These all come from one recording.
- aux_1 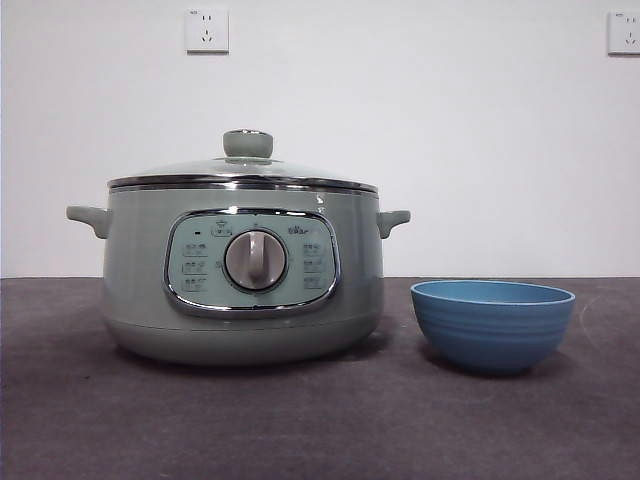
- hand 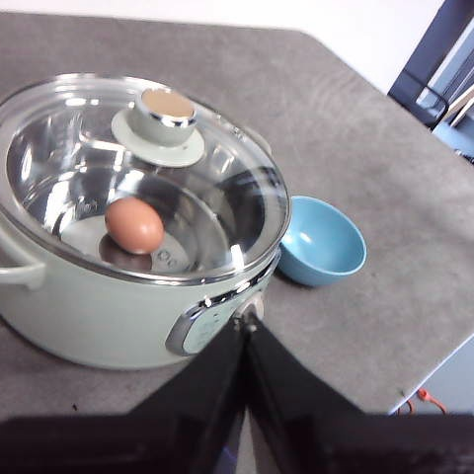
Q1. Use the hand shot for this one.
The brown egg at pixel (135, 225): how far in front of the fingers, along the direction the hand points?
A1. 24.5 centimetres

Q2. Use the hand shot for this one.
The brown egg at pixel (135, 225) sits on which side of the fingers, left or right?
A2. left

